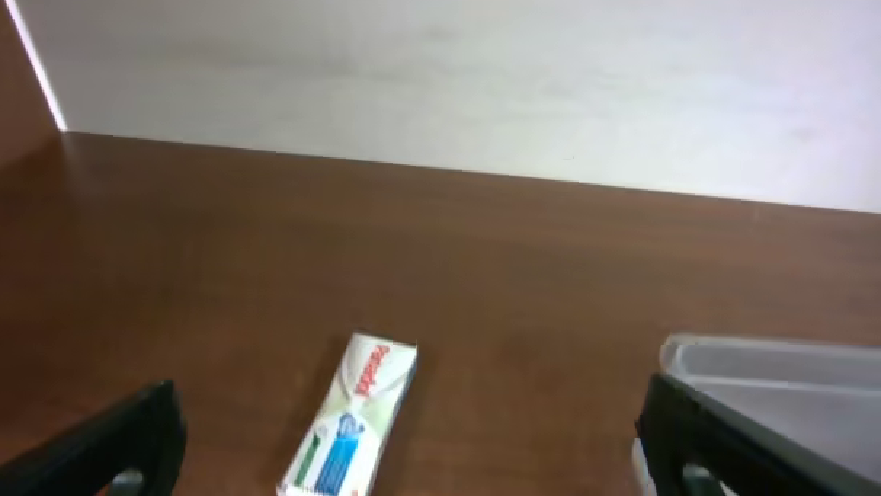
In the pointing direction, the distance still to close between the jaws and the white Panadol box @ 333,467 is 0.113 m.
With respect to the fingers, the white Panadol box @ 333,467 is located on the left.
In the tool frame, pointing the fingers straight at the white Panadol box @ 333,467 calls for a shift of 0.047 m left and 0.166 m down.
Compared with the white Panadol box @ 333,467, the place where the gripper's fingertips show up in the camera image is higher.
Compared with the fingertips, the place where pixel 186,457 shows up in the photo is lower.
